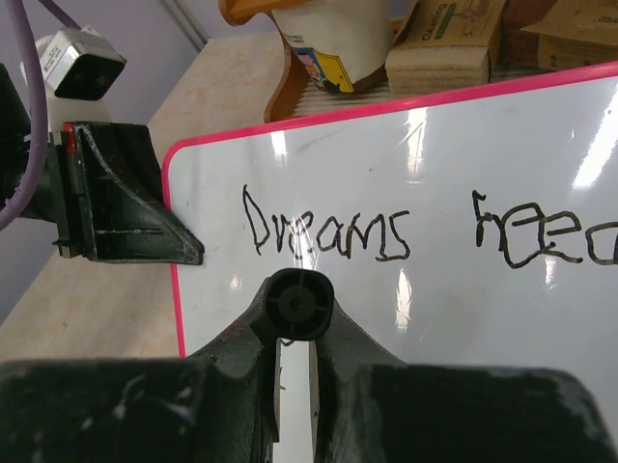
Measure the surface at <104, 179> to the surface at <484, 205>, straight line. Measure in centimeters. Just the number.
24.8
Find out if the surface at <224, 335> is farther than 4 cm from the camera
Yes
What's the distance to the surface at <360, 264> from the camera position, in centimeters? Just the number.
21.6
